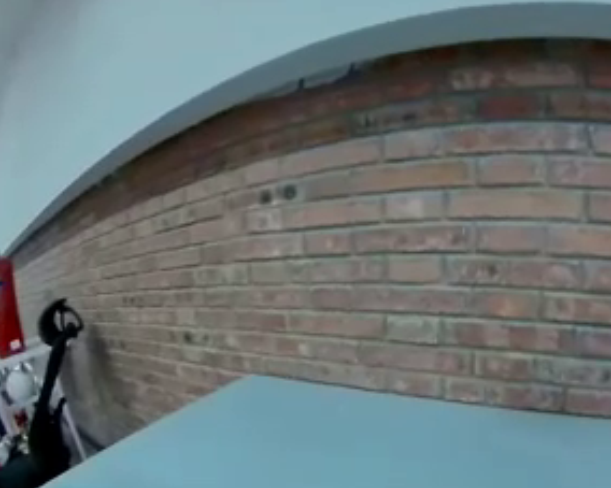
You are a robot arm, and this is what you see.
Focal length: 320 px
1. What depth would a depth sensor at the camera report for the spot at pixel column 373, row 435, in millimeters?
463
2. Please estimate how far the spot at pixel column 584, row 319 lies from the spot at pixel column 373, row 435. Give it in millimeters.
417
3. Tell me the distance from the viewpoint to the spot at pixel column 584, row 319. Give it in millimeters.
401
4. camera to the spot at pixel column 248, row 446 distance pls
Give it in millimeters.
492
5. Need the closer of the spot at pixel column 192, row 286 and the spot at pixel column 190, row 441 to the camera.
spot at pixel column 190, row 441
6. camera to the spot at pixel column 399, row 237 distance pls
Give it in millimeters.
614
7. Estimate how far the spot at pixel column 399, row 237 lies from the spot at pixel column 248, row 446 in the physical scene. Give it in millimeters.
460
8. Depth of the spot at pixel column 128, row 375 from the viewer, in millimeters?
1394
